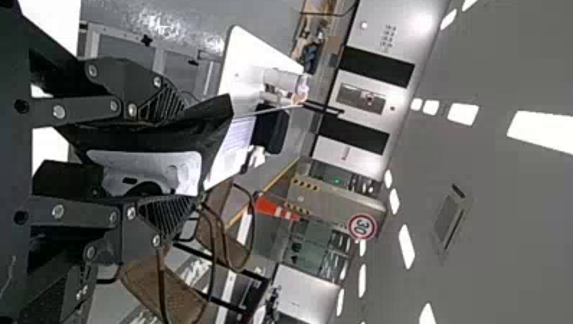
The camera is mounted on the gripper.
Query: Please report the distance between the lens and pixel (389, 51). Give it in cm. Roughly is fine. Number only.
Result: 948
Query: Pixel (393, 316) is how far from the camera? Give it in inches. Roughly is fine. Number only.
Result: 191
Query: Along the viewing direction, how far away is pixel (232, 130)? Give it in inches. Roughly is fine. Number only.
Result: 48
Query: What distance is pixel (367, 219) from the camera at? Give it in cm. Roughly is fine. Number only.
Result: 481
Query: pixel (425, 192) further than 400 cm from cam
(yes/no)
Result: yes
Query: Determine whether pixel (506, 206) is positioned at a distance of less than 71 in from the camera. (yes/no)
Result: no
